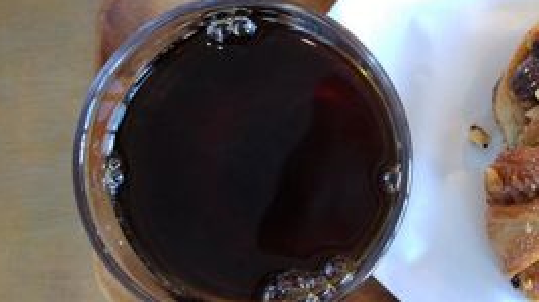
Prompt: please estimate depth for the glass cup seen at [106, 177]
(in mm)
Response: 352 mm.

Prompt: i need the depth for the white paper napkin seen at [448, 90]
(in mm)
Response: 381 mm.

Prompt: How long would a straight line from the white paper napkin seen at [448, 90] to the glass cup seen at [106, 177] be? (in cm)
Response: 10.1 cm.

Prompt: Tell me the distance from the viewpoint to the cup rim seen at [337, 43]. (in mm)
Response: 353 mm.

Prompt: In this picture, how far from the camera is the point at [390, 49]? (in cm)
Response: 38.0 cm.

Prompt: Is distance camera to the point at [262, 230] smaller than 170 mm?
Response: No.

